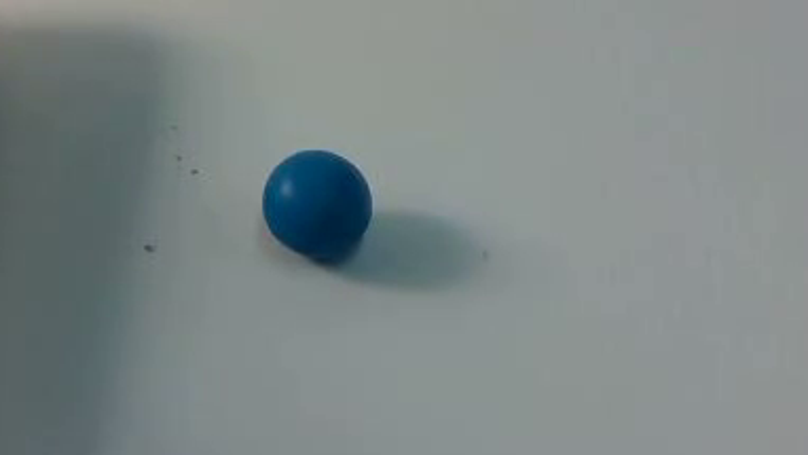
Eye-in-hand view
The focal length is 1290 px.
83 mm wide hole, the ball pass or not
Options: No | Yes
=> Yes
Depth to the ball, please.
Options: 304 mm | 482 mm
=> 482 mm
